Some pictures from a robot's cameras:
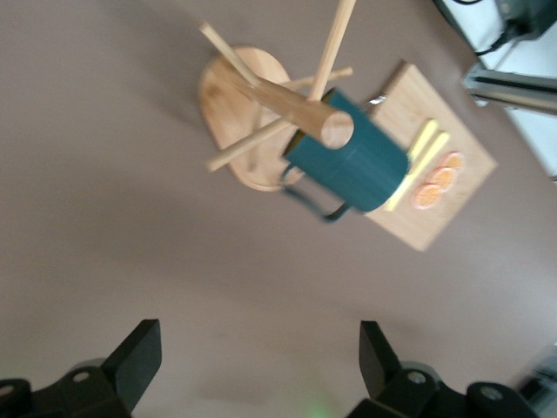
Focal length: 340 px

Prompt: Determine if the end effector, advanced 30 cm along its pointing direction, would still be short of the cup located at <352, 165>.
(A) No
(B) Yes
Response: A

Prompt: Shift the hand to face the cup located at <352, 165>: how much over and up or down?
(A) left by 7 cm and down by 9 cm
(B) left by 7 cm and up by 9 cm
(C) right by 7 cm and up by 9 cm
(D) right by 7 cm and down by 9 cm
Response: C

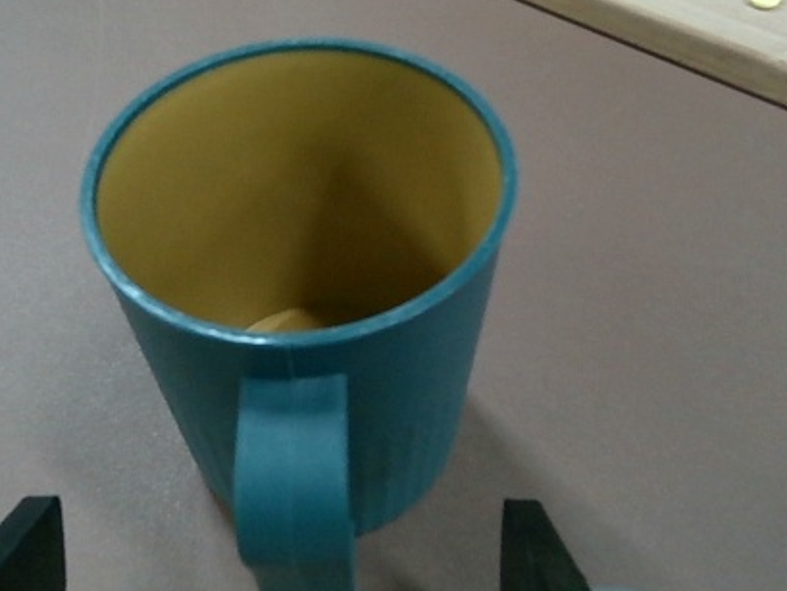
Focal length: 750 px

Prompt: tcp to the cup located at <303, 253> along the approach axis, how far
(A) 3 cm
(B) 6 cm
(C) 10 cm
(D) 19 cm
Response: B

